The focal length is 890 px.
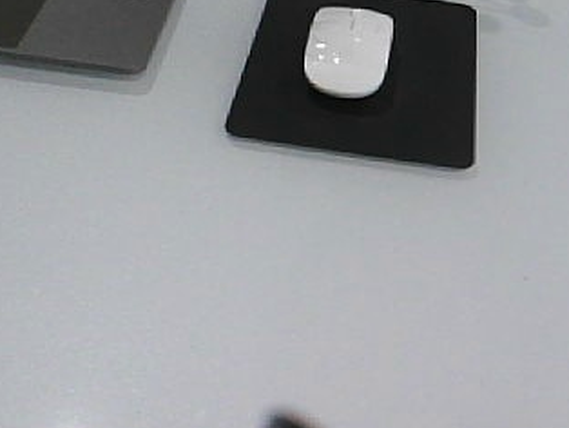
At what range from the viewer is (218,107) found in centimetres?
60.3

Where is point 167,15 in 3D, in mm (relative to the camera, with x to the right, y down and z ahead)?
(-85, -146, 680)

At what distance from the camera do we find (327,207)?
1.762 ft

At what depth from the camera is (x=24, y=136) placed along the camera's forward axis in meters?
0.570

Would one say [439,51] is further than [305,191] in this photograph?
Yes

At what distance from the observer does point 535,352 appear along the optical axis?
46.2cm

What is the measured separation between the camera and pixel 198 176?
1.810 ft

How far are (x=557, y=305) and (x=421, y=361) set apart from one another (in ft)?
0.303

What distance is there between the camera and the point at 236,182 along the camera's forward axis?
54.9cm

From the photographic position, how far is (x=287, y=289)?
1.596 feet

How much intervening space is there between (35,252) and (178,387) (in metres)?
0.121

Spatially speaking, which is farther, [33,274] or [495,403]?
[33,274]

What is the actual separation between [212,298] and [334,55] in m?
0.218

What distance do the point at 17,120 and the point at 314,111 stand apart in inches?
7.39

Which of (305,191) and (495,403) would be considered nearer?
(495,403)

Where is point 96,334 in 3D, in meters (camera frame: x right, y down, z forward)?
(-0.094, 0.061, 0.459)

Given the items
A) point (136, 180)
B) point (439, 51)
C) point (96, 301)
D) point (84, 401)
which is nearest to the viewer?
point (84, 401)

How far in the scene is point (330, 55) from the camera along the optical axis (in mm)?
617

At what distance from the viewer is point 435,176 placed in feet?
1.850

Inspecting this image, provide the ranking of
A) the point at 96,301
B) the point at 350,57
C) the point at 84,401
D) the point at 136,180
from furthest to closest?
the point at 350,57 → the point at 136,180 → the point at 96,301 → the point at 84,401

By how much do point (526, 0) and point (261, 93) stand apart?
0.262m

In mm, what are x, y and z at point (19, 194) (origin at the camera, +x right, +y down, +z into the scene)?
(-152, -10, 531)

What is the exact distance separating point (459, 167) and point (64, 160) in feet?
0.802
